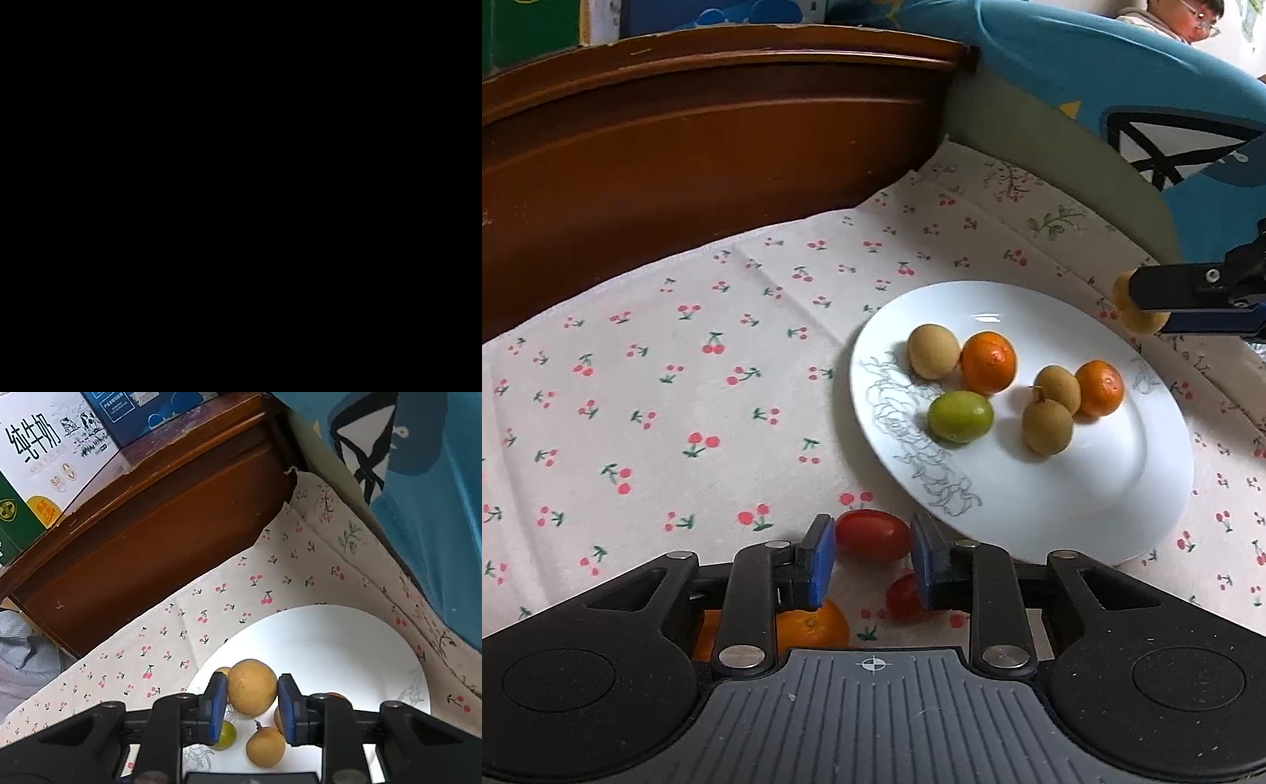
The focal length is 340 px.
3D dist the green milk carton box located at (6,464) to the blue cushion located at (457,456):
43.3 cm
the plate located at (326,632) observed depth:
26.9 cm
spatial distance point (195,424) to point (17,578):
30.8 cm
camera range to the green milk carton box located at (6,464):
31.5 cm
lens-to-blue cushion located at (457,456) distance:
8.8 cm
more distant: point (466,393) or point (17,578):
point (17,578)
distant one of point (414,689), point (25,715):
point (25,715)
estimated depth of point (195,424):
33.7 cm
